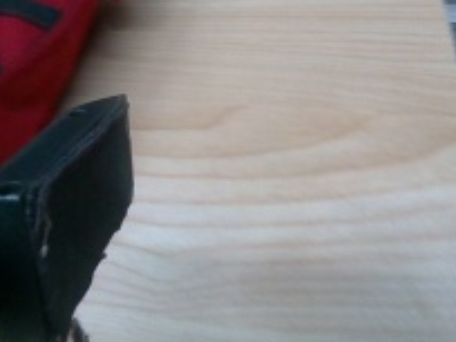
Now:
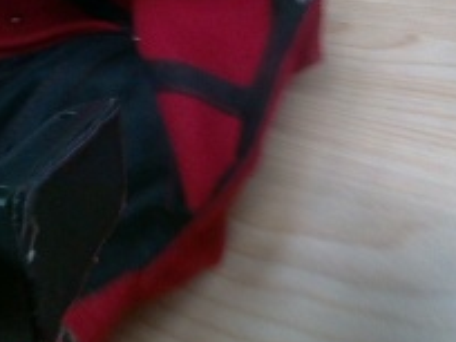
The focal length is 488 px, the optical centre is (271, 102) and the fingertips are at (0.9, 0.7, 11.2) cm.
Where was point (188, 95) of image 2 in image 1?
[12, 16]
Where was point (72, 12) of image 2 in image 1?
out of view
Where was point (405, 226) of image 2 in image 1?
[226, 110]
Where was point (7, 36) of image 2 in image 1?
out of view
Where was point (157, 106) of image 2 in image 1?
out of view
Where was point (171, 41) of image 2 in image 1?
out of view
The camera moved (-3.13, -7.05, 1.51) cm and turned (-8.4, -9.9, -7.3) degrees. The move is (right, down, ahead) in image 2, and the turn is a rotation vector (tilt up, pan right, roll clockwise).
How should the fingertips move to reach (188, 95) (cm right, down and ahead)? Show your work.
Match in image 1: (12, 16)
Lens distortion: small
Without the rotation = (12, 16) rotated by (8.4, 9.9, 7.3) degrees = (121, -78)
Disparity in y = -78 - 95 = -173 px
Pixels from centre = -78 - 102 = -180 px
Depth = (focal length · move down - pixels from centre · move ahead) / disparity = (488 · (-7.05) - (-180) · 1.51) / (-173) = (-3440.4 - (-271.8)) / (-173) = -3168.6 / (-173) = 18.3 cm
Right of the camera = (x - centre x) · depth / focal length = (188 - 271) · 18.3 / 488 = -3.1 cm
Down from the camera = (y - centre y) · depth / focal length = (95 - 102) · 18.3 / 488 = -0.3 cm
Offset = (right, down, depth) - fingertips = (-3.1, -0.3, 18.3) - (0.9, 0.7, 11.2) = (-4.0, -1.0, 7.1) cm
Would the fingertips close on that exact spot? no
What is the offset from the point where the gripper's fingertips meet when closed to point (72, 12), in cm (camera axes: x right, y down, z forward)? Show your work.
Match in image 1: out of view, so can't triangulate
Depth ≈ 24.5 cm
Right of the camera = (x - centre x) · depth / focal length = (72 - 271) · 24.5 / 488 = -10.0 cm
Down from the camera = (y - centre y) · depth / focal length = (12 - 102) · 24.5 / 488 = -4.5 cm
Offset = (right, down, depth) - fingertips = (-10.0, -4.5, 24.5) - (0.9, 0.7, 11.2) = (-10.9, -5.2, 13.3) cm
Would the fingertips close on that exact spot? no
